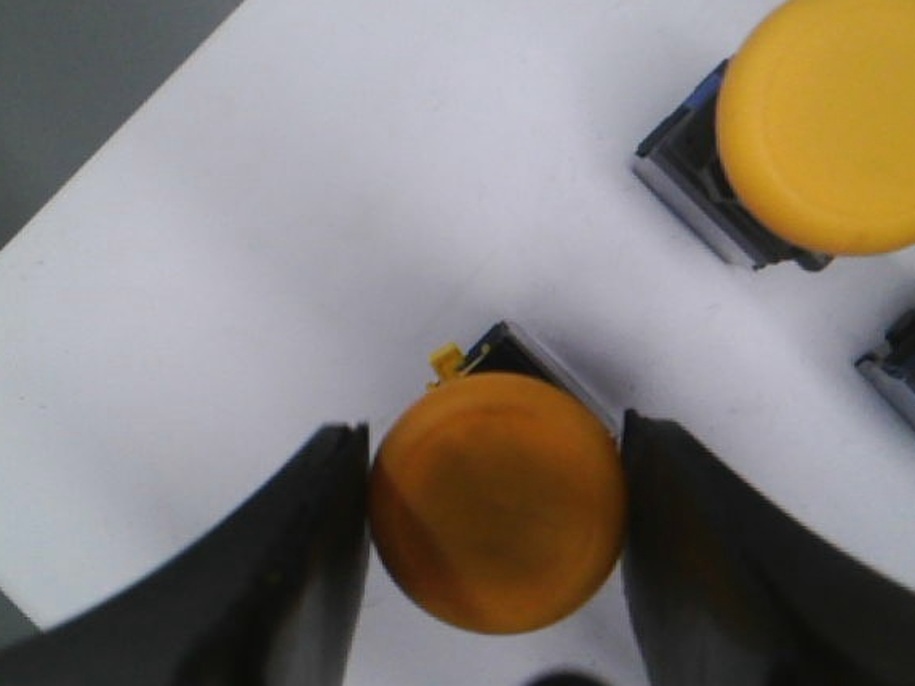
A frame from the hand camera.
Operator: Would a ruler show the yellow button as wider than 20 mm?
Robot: yes
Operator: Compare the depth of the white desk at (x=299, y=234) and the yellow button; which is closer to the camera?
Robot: The yellow button is nearer.
